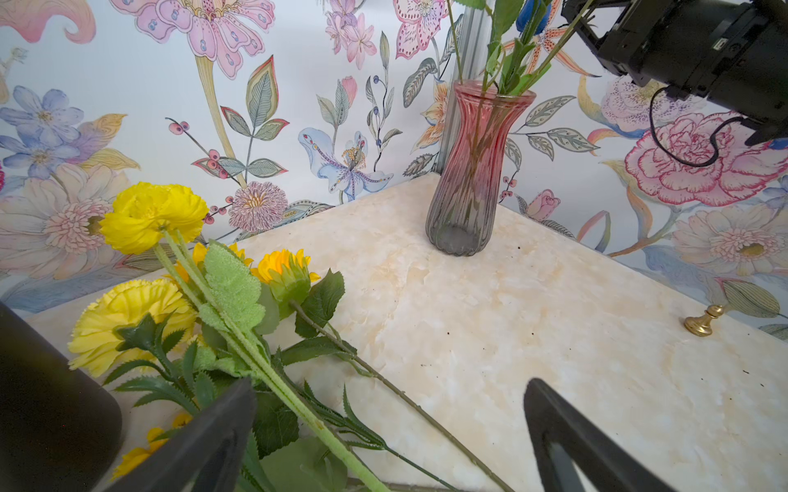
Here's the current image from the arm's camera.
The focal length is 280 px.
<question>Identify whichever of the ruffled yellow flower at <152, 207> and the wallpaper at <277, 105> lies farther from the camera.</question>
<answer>the wallpaper</answer>
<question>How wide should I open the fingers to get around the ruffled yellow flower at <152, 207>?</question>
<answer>approx. 5 cm</answer>
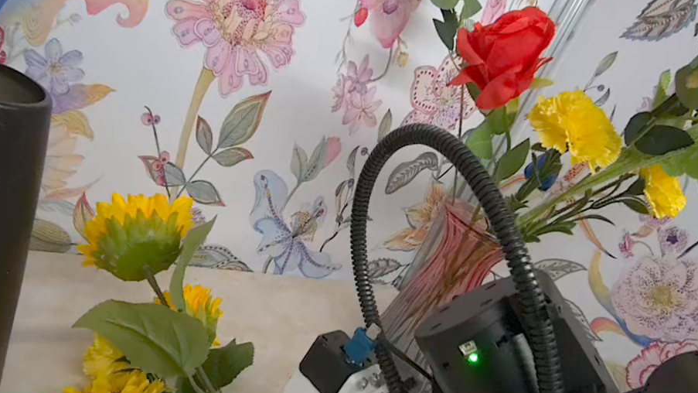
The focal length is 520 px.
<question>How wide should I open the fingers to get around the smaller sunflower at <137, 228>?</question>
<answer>approx. 8 cm</answer>
